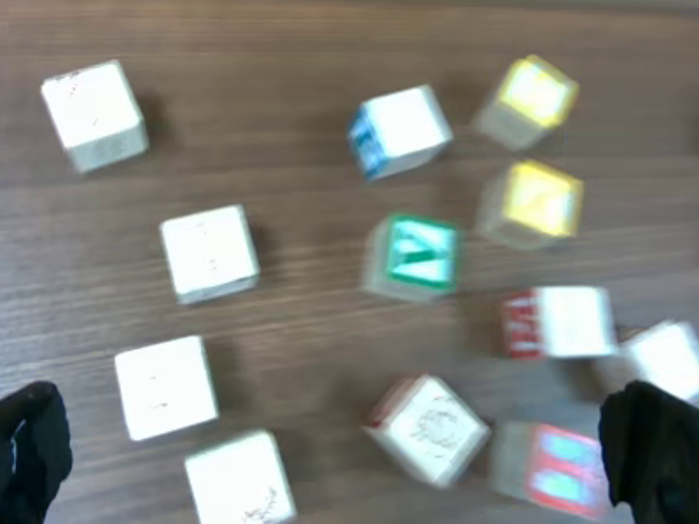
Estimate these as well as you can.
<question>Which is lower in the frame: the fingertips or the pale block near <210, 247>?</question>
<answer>the fingertips</answer>
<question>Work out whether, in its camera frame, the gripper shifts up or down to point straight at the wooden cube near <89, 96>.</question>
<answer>up</answer>
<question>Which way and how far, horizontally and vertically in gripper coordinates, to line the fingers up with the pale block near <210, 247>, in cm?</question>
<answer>left 5.2 cm, then down 3.7 cm</answer>
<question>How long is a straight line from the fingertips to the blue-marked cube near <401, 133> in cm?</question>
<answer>around 17.5 cm</answer>
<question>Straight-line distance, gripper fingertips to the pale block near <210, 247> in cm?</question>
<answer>around 13.6 cm</answer>
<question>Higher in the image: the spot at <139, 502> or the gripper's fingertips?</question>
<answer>the gripper's fingertips</answer>
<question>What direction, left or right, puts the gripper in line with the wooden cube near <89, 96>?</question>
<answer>left</answer>
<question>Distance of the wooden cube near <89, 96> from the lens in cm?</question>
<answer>around 22.7 cm</answer>
